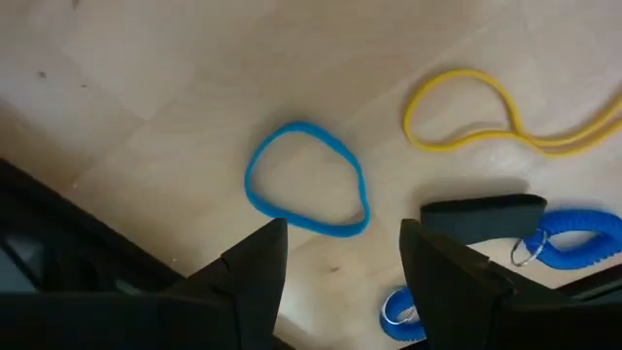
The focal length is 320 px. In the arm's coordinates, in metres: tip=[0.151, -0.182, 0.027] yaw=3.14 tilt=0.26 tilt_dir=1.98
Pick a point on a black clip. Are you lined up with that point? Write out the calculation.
Black clip: at (483, 214)
Where the gripper would land: (327, 174)
Gap right in the image ≈ 0.072 m
Gap up in the image ≈ -0.020 m
Image right, in the arm's axes = (cos(yaw), sin(yaw)) = (cos(3.14), sin(3.14)) = (-1.000, 0.002)
Image up, in the arm's axes = (-sin(yaw), cos(yaw)) = (-0.002, -1.000)
Move = gap right × image right + gap up × image up = 0.072 × (-1.000, 0.002) + (-0.020) × (-0.002, -1.000) = (-0.072, 0.020) m
New position = tip + move = (0.151, -0.182) + (-0.072, 0.020) = (0.079, -0.162) m
Distance to move = √((-0.072)² + 0.020²) = 0.075 m
Lined up (within 0.02 m)? 0.075 ≥ 0.02, so no
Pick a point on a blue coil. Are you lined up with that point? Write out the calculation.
Blue coil: at (574, 238)
Where the gripper would land: (327, 174)
Gap right in the image ≈ 0.140 m
Gap up in the image ≈ -0.050 m
Image right, in the arm's axes = (cos(yaw), sin(yaw)) = (cos(3.14), sin(3.14)) = (-1.000, 0.002)
Image up, in the arm's axes = (-sin(yaw), cos(yaw)) = (-0.002, -1.000)
Move = gap right × image right + gap up × image up = 0.140 × (-1.000, 0.002) + (-0.050) × (-0.002, -1.000) = (-0.140, 0.050) m
New position = tip + move = (0.151, -0.182) + (-0.140, 0.050) = (0.011, -0.132) m
Distance to move = √((-0.140)² + 0.050²) = 0.149 m
Lined up (within 0.02 m)? 0.149 ≥ 0.02, so no
